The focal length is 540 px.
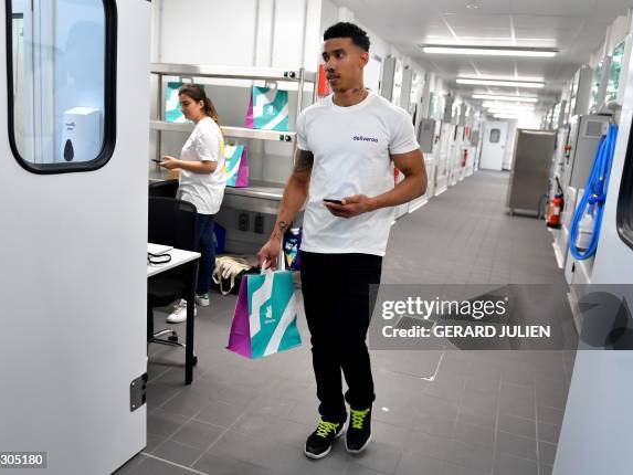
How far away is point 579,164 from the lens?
5.21 metres

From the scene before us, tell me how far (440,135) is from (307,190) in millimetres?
9478

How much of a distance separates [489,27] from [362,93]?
4.72 m

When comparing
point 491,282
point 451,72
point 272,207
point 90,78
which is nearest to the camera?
point 90,78

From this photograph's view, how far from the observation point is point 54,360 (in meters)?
1.73

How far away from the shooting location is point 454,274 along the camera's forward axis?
5.42 metres

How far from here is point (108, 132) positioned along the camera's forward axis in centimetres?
182

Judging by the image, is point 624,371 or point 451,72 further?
point 451,72

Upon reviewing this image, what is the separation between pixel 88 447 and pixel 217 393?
0.88m

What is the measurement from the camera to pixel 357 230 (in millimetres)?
2034

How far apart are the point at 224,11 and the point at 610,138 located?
347 centimetres

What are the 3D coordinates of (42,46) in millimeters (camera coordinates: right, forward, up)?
(-882, 1739, 613)

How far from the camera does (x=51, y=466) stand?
1788mm

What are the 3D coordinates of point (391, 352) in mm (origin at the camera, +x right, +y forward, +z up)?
(473, 3437, -727)

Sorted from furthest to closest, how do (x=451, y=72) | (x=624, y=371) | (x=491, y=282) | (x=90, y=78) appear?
(x=451, y=72) > (x=491, y=282) > (x=90, y=78) > (x=624, y=371)

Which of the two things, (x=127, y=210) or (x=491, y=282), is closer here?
(x=127, y=210)

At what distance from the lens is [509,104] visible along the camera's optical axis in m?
17.4

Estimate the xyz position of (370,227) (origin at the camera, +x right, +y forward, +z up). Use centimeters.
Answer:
(20, 204, 4)

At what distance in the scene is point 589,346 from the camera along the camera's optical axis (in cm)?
166

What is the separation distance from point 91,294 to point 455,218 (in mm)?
7918

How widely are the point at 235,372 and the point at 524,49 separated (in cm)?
616

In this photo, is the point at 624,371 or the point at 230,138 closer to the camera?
the point at 624,371

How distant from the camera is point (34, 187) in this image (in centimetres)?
155
